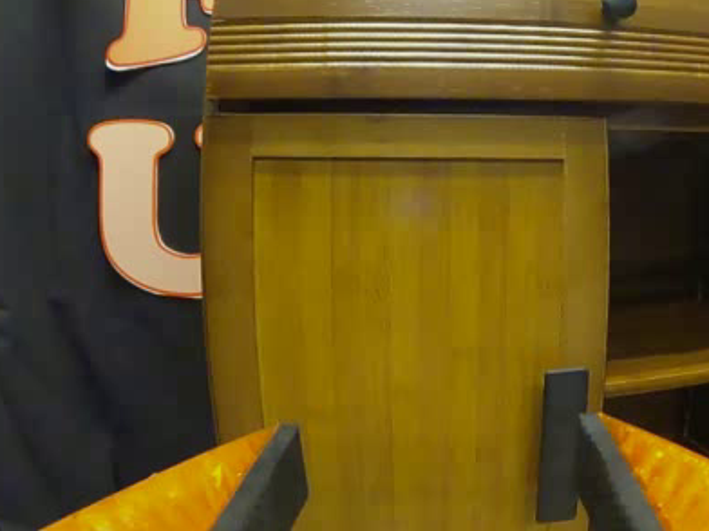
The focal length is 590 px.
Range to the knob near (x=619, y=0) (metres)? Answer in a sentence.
The depth is 0.319 m.

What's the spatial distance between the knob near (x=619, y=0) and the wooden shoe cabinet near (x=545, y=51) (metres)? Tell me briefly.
Roughly 0.068 m.

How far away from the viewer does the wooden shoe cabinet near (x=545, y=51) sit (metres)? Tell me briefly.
0.343 m.

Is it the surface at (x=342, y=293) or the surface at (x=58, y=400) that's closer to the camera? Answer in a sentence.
It's the surface at (x=342, y=293).

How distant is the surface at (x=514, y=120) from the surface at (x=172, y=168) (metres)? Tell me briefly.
0.676 m or so.

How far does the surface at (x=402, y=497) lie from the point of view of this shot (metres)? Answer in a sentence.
The depth is 0.414 m.

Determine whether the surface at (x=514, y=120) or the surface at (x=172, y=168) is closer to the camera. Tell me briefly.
Closer: the surface at (x=514, y=120)

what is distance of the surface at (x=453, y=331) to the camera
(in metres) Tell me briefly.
Around 0.393 m.

